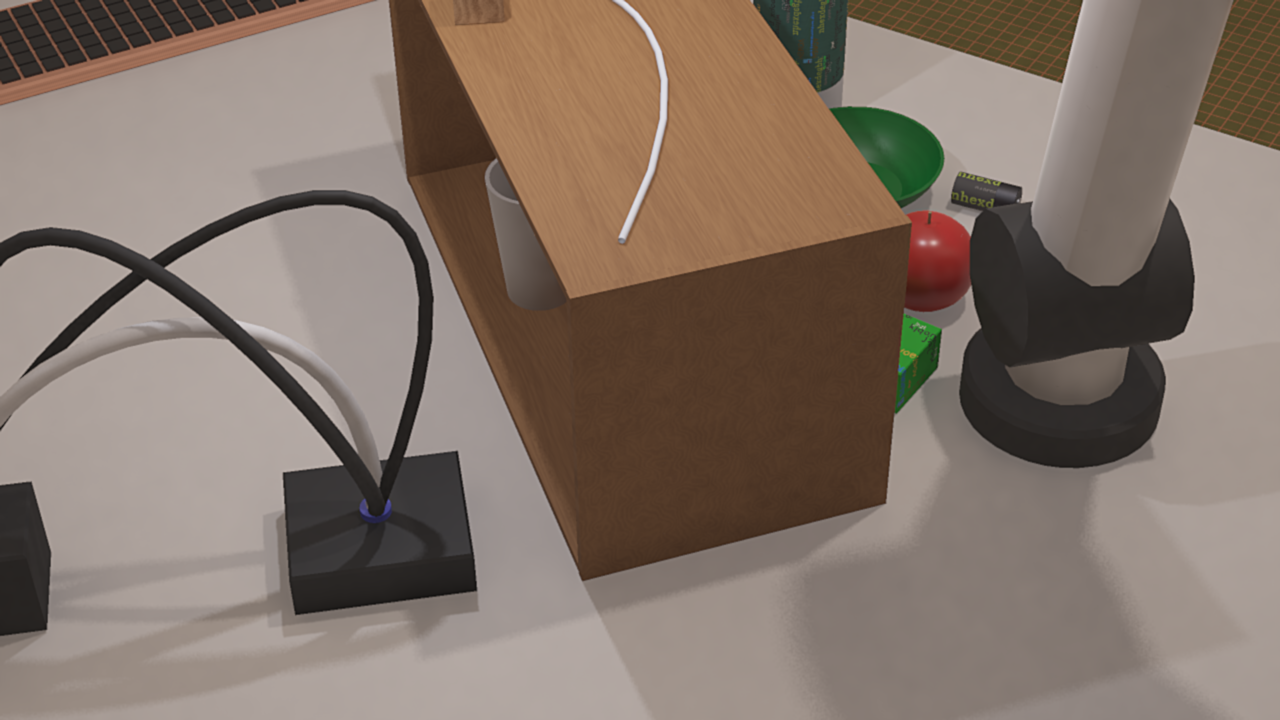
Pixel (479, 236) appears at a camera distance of 1.6 metres.
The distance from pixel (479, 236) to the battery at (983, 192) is 0.4 metres.
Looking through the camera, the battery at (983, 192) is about 1.6 metres away.
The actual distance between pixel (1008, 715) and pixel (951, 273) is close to 0.4 metres.
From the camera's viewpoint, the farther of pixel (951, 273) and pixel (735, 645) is pixel (951, 273).
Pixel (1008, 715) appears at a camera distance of 1.3 metres.
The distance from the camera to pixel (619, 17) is 1.4 metres.
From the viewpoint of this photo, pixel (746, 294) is 1.3 metres away.
